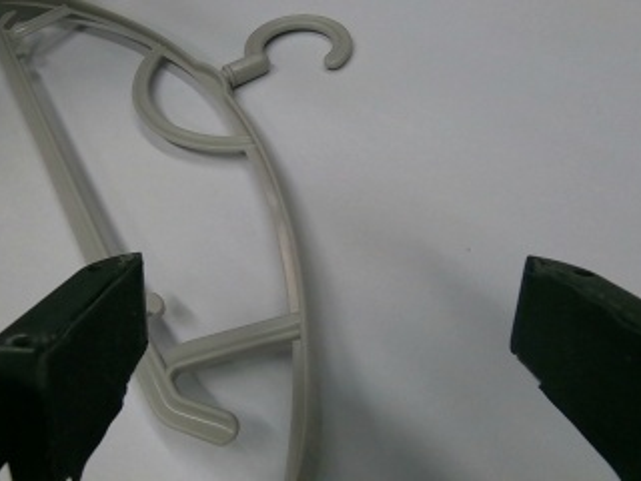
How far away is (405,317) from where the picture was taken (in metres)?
0.166

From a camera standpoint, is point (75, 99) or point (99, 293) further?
point (75, 99)

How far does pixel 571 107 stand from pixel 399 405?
0.558 feet

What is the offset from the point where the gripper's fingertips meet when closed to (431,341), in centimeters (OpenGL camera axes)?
(4.0, -3.0, -4.8)

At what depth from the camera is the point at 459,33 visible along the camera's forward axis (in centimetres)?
26.3

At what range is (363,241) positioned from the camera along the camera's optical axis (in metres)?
0.187

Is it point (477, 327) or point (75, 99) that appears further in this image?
point (75, 99)

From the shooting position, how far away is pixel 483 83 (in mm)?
237

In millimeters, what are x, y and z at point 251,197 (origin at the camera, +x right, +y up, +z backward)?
(-33, 20, -205)

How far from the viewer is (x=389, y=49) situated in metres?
0.260

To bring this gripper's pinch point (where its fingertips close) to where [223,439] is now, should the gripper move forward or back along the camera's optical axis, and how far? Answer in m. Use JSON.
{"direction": "forward", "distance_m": 0.022}

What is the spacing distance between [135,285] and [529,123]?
0.664ft

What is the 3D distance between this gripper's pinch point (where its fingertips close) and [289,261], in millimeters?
67

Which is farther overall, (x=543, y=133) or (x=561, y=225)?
(x=543, y=133)

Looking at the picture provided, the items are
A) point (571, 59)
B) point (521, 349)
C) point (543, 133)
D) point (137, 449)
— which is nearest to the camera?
point (521, 349)

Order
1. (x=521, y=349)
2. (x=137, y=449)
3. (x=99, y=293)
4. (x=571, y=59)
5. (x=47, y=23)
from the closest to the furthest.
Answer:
(x=99, y=293)
(x=521, y=349)
(x=137, y=449)
(x=571, y=59)
(x=47, y=23)

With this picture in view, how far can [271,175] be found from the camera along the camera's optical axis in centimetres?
20.6

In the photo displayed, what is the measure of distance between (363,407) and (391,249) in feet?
0.213

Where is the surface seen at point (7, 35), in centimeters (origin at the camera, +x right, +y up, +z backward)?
(-22.2, 14.6, -29.0)

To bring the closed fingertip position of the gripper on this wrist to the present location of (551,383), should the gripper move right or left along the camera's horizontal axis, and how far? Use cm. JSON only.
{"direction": "right", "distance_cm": 4.4}

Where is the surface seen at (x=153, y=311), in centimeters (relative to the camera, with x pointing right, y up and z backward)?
(-6.8, -2.9, -17.1)

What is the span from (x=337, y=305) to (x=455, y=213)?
0.066m

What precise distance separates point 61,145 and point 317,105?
149 mm

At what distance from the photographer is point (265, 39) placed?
0.271 meters

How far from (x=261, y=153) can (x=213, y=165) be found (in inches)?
1.03

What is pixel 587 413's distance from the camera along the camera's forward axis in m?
0.077

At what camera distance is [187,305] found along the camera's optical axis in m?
0.176
